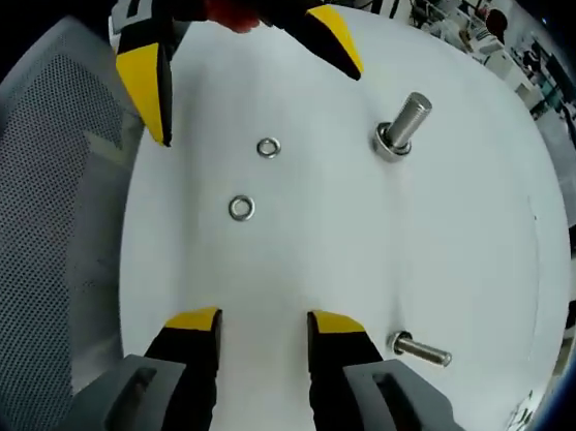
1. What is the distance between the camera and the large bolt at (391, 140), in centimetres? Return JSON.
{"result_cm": 14.5}
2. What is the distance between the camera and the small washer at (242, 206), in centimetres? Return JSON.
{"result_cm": 15.9}
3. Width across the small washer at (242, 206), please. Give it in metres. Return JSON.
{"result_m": 0.019}
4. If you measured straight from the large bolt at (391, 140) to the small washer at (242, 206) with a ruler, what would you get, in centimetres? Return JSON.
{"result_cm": 13.1}
